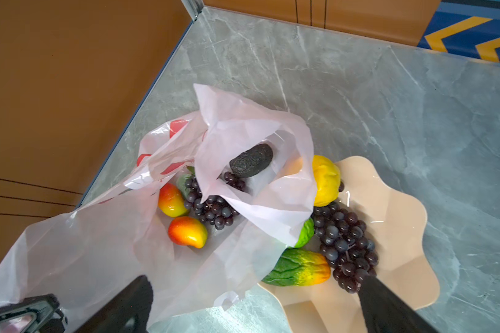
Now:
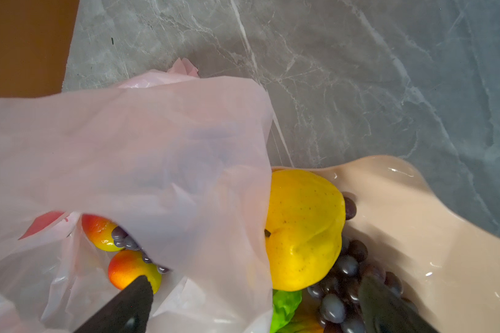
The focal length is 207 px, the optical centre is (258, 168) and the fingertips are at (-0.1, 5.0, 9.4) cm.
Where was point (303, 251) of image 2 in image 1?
[326, 178]
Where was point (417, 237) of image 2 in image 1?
[373, 203]
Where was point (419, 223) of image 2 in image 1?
[374, 194]
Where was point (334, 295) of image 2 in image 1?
[332, 225]
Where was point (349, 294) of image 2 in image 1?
[341, 226]
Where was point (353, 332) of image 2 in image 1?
[342, 247]
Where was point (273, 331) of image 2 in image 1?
[300, 240]
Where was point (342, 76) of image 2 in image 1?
[337, 126]
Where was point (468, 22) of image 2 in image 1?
[394, 112]
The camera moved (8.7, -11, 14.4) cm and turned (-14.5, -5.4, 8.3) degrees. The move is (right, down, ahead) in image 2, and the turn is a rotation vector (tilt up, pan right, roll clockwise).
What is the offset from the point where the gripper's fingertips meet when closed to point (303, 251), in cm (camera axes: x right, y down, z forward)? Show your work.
Same point in image 1: (326, 178)
Lens distortion: small
Corrected for the turn = (326, 178) rotated by (14.5, 5.4, -8.3) degrees = (347, 112)
Shift in y = 112 - 251 = -139 px
Pixels from centre = 112 - 168 = -56 px
Depth = (focal length * move down - pixels from centre * move ahead) / shift = (207 * (-11) - (-56) * 14.4) / (-139) = (-2277 - (-806.4)) / (-139) = -1470.6 / (-139) = 10.6 cm
Right of the camera: about 2.3 cm
Down from the camera: about 4.0 cm
Offset = (right, down, depth) - fingertips = (2.3, 4.0, 10.6) - (-0.1, 5.0, 9.4) = (2.4, -1.0, 1.2) cm
Would the fingertips close on that exact spot? maybe
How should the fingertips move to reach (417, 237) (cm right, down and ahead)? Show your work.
Same point in image 1: (373, 203)
Lens distortion: small
Corrected for the turn = (373, 203) rotated by (14.5, 5.4, -8.3) degrees = (400, 131)
Shift in y = 131 - 237 = -106 px
Pixels from centre = 131 - 168 = -37 px
Depth = (focal length * move down - pixels from centre * move ahead) / shift = (207 * (-11) - (-37) * 14.4) / (-106) = (-2277 - (-532.8)) / (-106) = -1744.2 / (-106) = 16.5 cm
Right of the camera: about 12.8 cm
Down from the camera: about 5.1 cm
Offset = (right, down, depth) - fingertips = (12.8, 5.1, 16.5) - (-0.1, 5.0, 9.4) = (12.9, 0.1, 7.1) cm
Would the fingertips close on that exact spot? no
